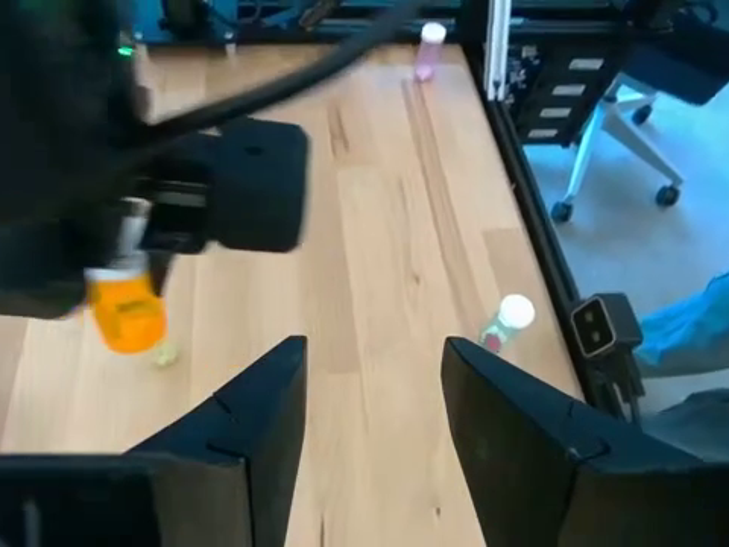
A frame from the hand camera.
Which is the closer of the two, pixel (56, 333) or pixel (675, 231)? pixel (56, 333)
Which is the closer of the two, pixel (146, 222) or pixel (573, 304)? pixel (146, 222)
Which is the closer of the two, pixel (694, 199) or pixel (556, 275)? pixel (556, 275)
